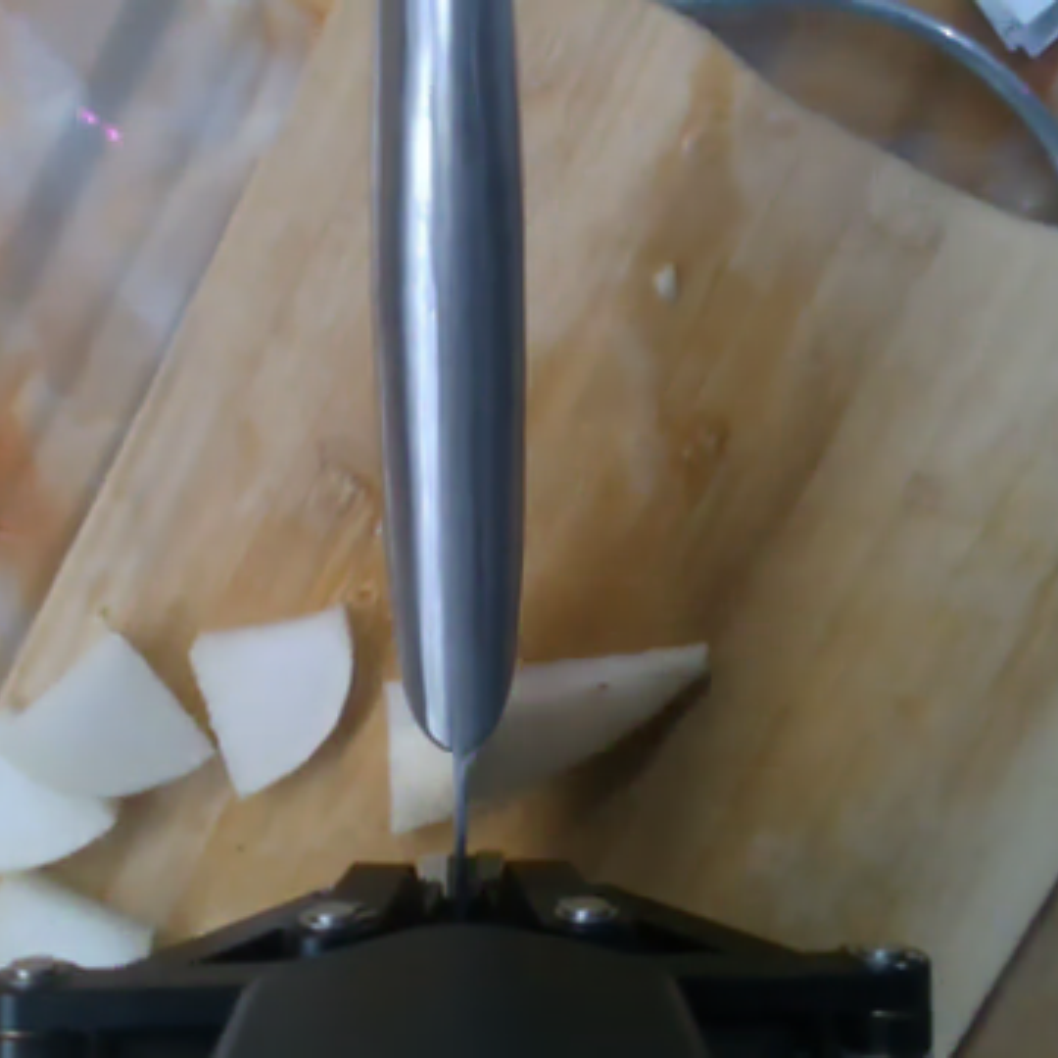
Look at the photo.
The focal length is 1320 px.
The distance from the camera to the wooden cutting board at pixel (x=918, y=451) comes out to 29.5 centimetres.
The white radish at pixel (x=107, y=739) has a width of 3.0 centimetres.
